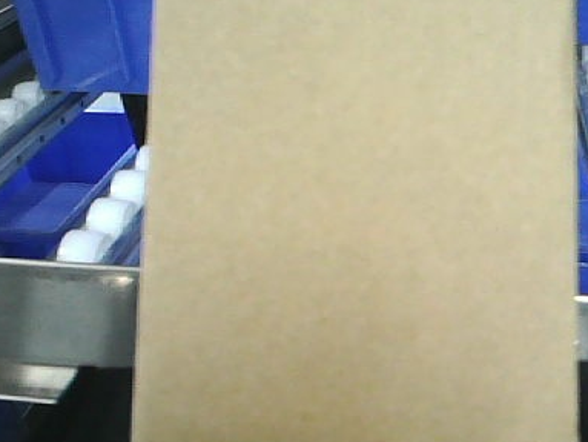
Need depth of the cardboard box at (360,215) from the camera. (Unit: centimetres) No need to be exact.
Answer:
approx. 9 centimetres
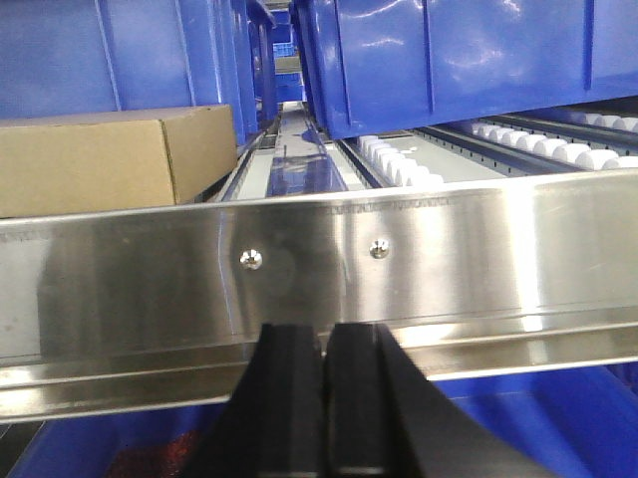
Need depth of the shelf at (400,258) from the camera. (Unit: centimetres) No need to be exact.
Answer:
approx. 22 centimetres
